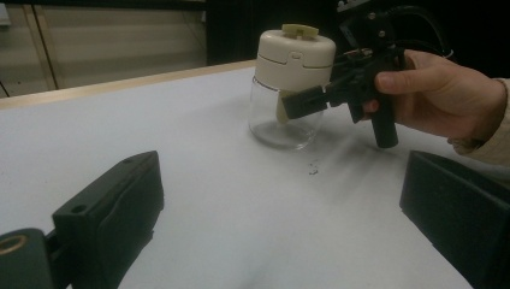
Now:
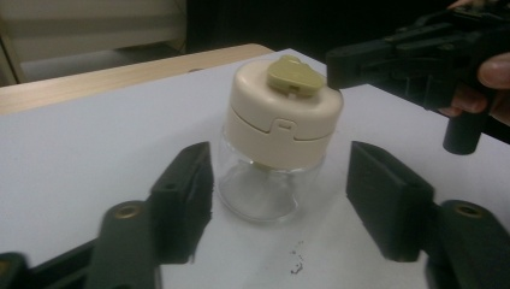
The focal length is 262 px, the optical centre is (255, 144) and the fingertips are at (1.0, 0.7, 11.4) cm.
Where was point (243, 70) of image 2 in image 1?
[267, 32]
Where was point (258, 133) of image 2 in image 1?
[279, 65]
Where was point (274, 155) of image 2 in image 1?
[291, 81]
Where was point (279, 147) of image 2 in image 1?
[294, 74]
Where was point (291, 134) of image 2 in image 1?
[301, 62]
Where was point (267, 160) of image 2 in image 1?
[287, 86]
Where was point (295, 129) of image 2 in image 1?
[303, 58]
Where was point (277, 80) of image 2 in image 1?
[288, 27]
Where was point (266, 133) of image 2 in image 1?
[284, 64]
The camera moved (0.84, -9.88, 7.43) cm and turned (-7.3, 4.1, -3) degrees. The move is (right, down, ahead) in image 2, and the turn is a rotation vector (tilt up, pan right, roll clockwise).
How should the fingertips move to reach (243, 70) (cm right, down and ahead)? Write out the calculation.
Same point in image 1: (267, 32)
Lens distortion: small
Corrected for the turn = (267, 32) rotated by (7.3, -4.1, 3) degrees = (256, -9)
Parallax in y = -9 - 70 = -79 px
Pixels from centre = -9 - 144 = -153 px
Depth = (focal length * move down - pixels from centre * move ahead) / parallax = (262 * (-9.88) - (-153) * 7.43) / (-79) = (-2588.56 - (-1136.79)) / (-79) = -1451.77 / (-79) = 18.4 cm
Right of the camera = (x - centre x) * depth / focal length = (243 - 255) * 18.4 / 262 = -0.8 cm
Down from the camera = (y - centre y) * depth / focal length = (70 - 144) * 18.4 / 262 = -5.2 cm
From the fingertips = (right, down, depth) - fingertips = (-0.8, -5.2, 18.4) - (1.0, 0.7, 11.4) = (-1.8, -5.9, 7.0) cm
If I closed now, would that point be between the fingertips? no
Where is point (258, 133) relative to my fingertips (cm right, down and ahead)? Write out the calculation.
Same point in image 1: (279, 65)
Lens distortion: small
Corrected for the turn = (279, 65) rotated by (7.3, -4.1, 3) degrees = (266, 28)
Parallax in y = 28 - 133 = -105 px
Pixels from centre = 28 - 144 = -116 px
Depth = (focal length * move down - pixels from centre * move ahead) / parallax = (262 * (-9.88) - (-116) * 7.43) / (-105) = (-2588.56 - (-861.88)) / (-105) = -1726.68 / (-105) = 16.4 cm
Right of the camera = (x - centre x) * depth / focal length = (258 - 255) * 16.4 / 262 = 0.2 cm
Down from the camera = (y - centre y) * depth / focal length = (133 - 144) * 16.4 / 262 = -0.7 cm
From the fingertips = (right, down, depth) - fingertips = (0.2, -0.7, 16.4) - (1.0, 0.7, 11.4) = (-0.8, -1.4, 5.0) cm
If I closed now, would that point be between the fingertips? no
